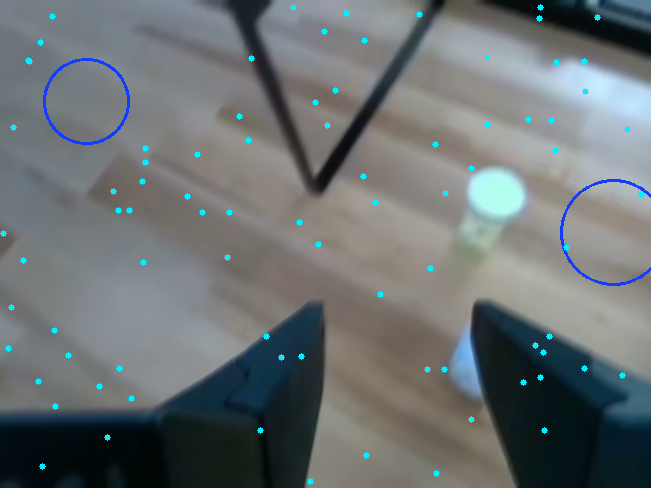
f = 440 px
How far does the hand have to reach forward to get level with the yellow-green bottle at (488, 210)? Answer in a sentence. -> The along-axis distance from the fingertips to the yellow-green bottle at (488, 210) works out to 106 millimeters.
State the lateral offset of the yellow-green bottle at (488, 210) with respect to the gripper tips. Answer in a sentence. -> The left-right offset of the yellow-green bottle at (488, 210) with respect to the end effector is 48 millimeters to the right.
